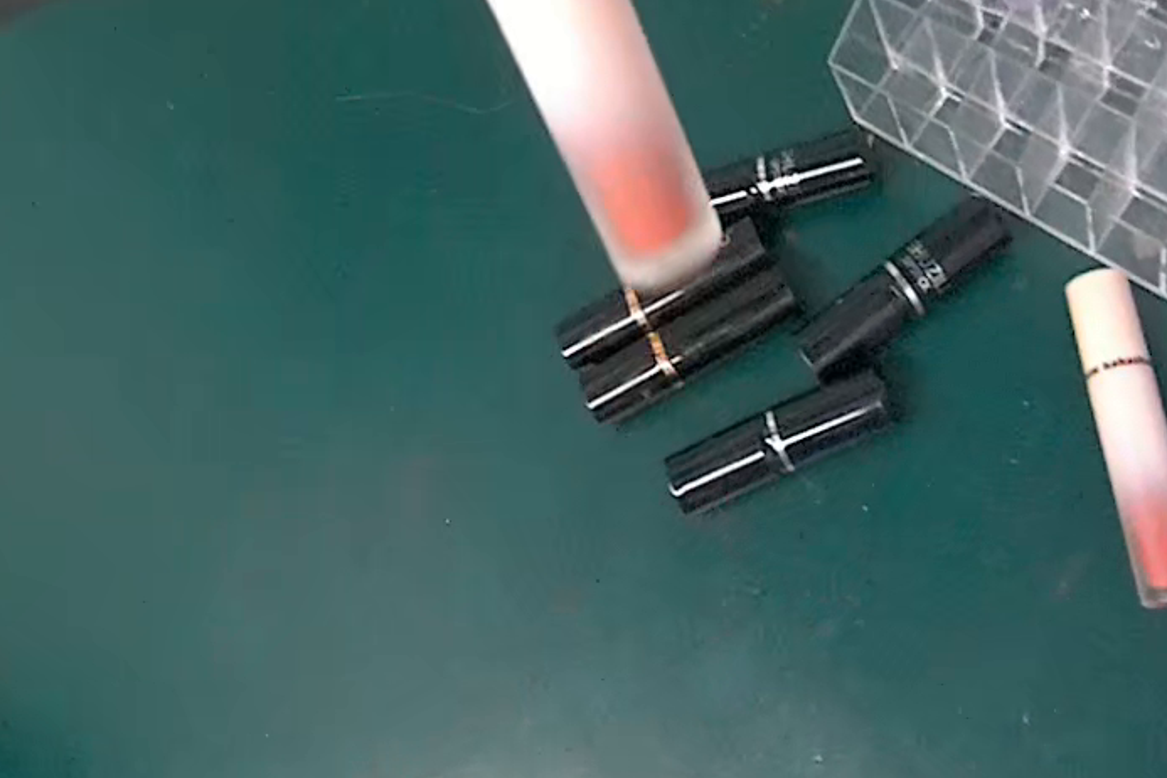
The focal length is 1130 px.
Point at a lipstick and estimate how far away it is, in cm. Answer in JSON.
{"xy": [888, 297], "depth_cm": 36.9}
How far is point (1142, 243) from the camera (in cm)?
35.7
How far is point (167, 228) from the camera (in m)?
0.511
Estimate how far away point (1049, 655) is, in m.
0.330
